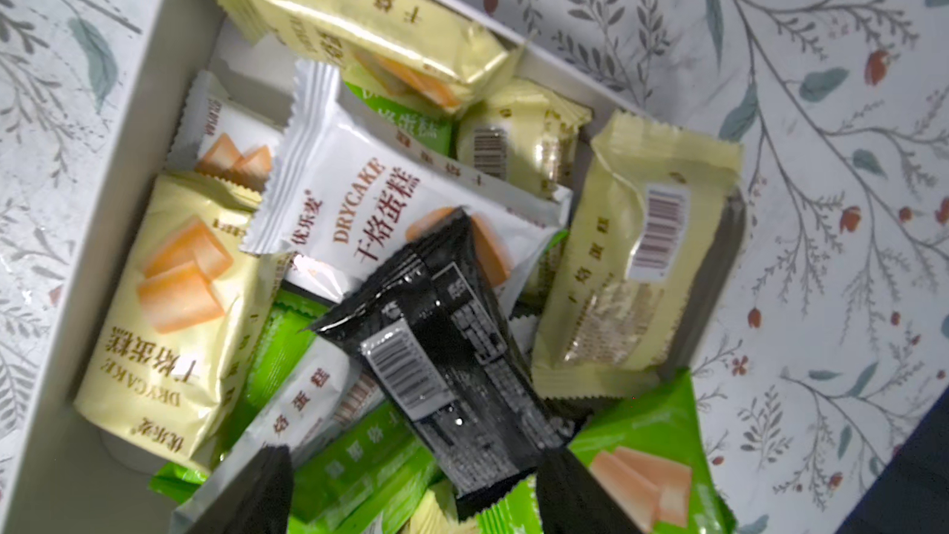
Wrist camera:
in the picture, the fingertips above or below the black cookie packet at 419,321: below
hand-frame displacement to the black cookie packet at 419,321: 0.1 centimetres left, 2.1 centimetres up, 2.4 centimetres forward
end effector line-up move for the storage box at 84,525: 10.8 centimetres left, 4.7 centimetres down
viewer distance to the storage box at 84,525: 12.9 centimetres
